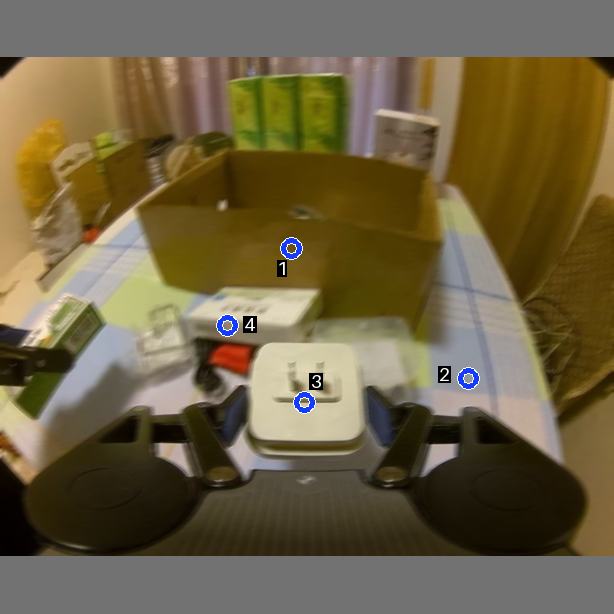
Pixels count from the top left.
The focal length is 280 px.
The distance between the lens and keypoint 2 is 266 mm.
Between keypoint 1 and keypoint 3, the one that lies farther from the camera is keypoint 1.
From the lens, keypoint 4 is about 261 mm away.
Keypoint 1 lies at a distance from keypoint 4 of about 93 mm.
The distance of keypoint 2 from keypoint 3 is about 229 mm.
